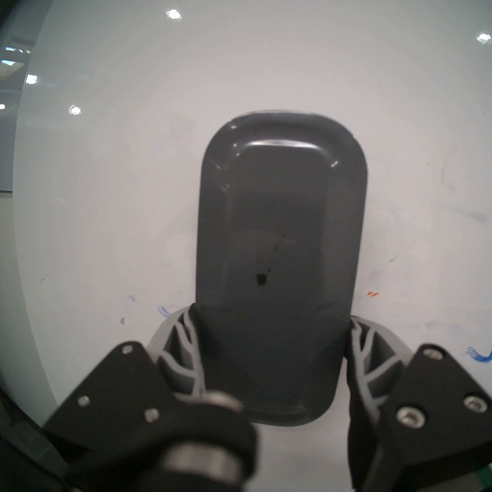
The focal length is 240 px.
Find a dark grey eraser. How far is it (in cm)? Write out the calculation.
Position in the image: (279, 240)
Edges: (196, 262), (356, 274)
Apparent span = sqrt((356 - 196)^2 + (274 - 262)^2) = 160 px
True span ≈ 6.3 cm
Depth = focal length * true span / apparent span = 240 * 6.3 / 160 = 9.4 cm
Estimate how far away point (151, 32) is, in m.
0.096
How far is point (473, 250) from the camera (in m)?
0.094
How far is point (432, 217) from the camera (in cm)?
9.5
